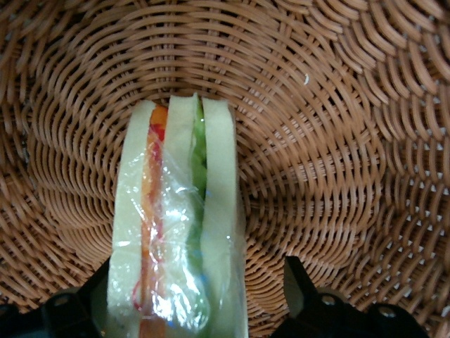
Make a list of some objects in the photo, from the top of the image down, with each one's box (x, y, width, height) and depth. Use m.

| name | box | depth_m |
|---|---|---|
| brown wicker basket | [0, 0, 450, 337] | 0.131 |
| plastic-wrapped sandwich | [106, 94, 142, 244] | 0.099 |

